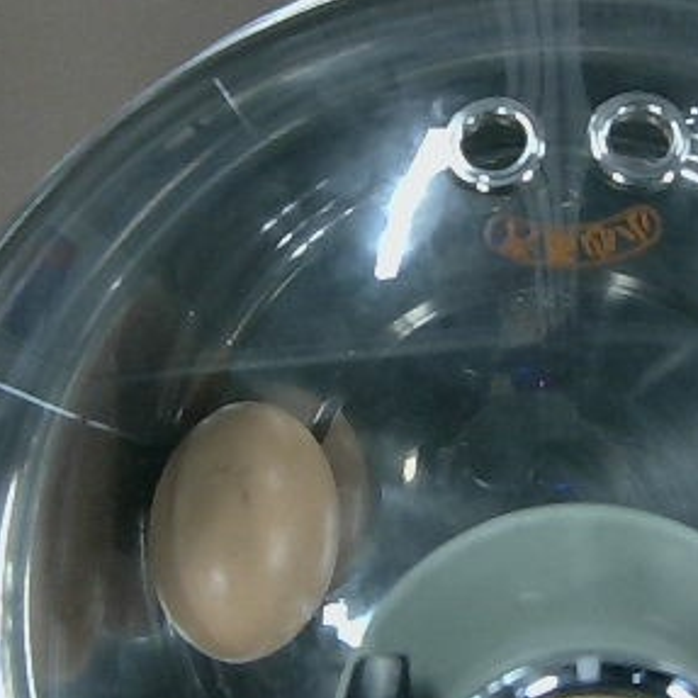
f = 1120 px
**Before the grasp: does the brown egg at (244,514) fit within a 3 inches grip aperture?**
yes

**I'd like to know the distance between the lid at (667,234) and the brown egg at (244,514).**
approximately 4.6 inches

